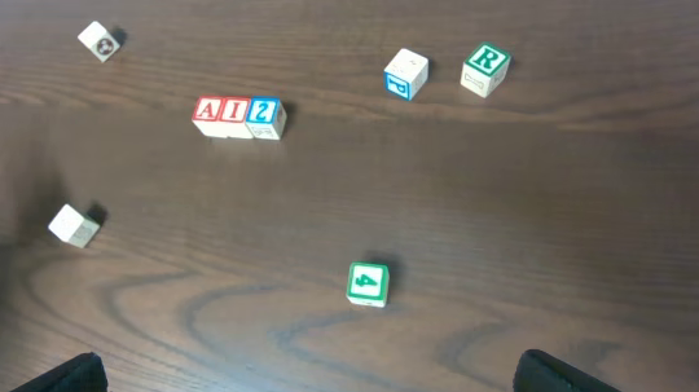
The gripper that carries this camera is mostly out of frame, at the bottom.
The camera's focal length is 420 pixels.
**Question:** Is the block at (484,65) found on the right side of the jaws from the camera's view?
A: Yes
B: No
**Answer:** A

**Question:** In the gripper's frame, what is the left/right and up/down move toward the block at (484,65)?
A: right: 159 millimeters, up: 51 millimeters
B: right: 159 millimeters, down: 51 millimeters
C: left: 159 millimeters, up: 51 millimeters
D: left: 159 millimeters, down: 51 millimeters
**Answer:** A

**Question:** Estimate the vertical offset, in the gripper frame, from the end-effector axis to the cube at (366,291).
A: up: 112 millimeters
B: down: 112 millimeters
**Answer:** B

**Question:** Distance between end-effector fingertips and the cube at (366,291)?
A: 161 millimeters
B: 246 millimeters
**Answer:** B

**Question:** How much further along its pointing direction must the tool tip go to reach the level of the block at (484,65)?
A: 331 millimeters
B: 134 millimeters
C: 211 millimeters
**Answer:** A

